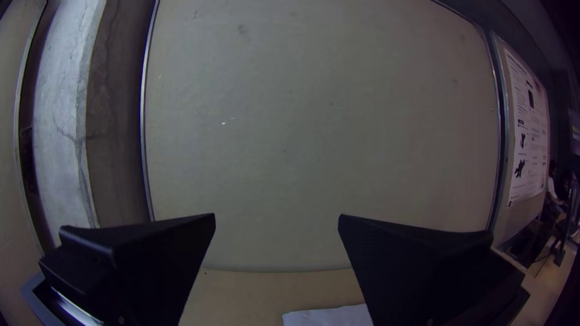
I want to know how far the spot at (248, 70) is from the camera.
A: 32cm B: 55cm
B
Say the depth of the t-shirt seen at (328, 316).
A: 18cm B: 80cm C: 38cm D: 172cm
C
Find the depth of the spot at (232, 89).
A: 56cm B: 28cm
A
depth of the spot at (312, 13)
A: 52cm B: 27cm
A
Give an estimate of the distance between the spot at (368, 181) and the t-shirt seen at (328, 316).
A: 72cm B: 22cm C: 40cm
C
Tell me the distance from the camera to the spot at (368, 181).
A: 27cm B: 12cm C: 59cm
C
